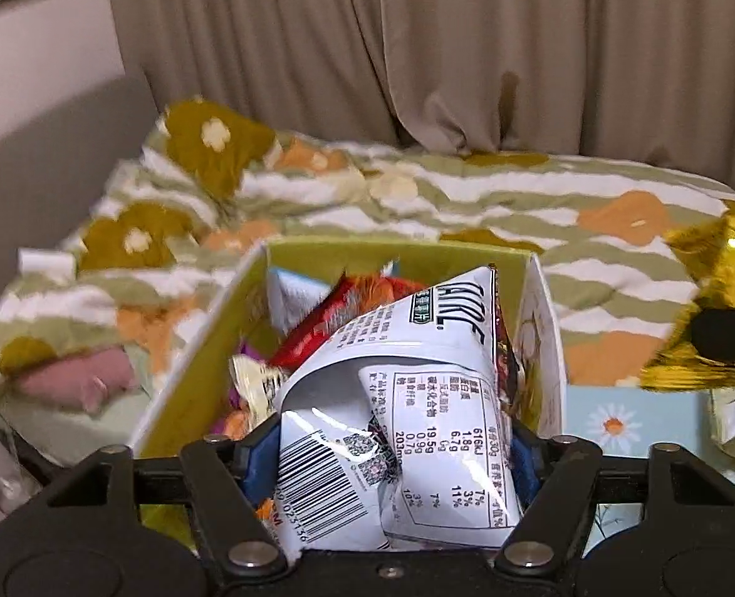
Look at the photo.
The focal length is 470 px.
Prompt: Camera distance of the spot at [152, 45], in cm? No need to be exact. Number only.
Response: 130

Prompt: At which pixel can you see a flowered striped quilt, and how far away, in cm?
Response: [463, 203], 106cm

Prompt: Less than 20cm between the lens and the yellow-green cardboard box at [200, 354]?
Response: no

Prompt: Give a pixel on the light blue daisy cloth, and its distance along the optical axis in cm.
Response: [651, 423], 36cm

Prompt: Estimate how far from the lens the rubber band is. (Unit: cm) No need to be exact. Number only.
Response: rubber band not found

